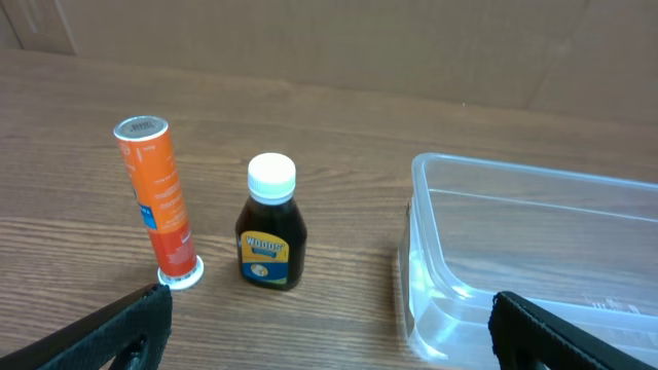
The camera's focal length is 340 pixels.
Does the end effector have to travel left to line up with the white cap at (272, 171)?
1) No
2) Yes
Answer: 2
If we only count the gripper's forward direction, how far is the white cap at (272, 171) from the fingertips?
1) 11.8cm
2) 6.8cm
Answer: 1
